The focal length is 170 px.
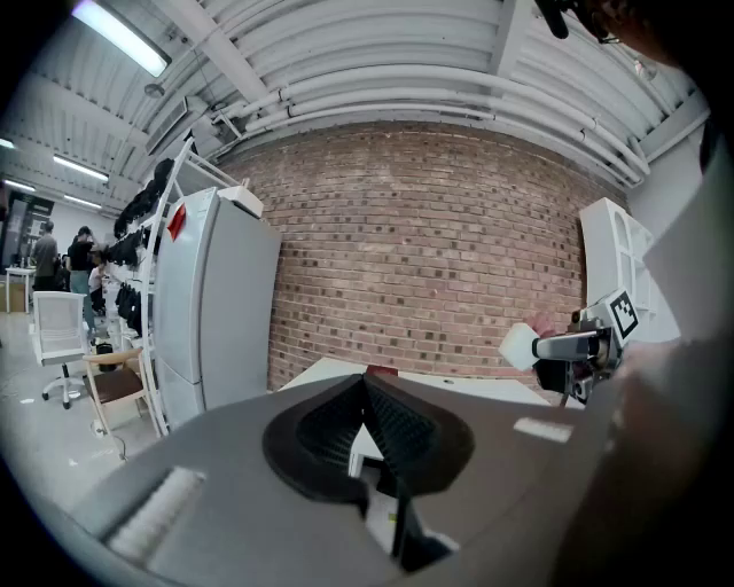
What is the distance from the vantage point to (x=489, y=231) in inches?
36.17

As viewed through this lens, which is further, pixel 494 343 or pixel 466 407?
pixel 494 343

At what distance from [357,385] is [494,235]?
4.029ft

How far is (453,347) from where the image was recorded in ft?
3.016

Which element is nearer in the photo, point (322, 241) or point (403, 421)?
point (403, 421)

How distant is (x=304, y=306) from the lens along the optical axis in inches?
42.92

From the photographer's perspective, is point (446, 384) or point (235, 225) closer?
point (235, 225)

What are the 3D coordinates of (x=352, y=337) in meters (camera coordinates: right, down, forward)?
(-0.074, 0.279, 1.023)

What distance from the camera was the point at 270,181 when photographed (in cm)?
122.7

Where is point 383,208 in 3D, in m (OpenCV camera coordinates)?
(0.120, -0.535, 1.038)

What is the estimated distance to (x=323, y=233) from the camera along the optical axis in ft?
3.599

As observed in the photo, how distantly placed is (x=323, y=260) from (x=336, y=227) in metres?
0.235

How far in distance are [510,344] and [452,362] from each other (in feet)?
2.850

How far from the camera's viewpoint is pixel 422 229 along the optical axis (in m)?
0.990

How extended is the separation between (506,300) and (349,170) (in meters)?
1.368

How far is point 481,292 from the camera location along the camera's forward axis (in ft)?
2.985

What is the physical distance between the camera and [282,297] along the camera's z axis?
1125 mm
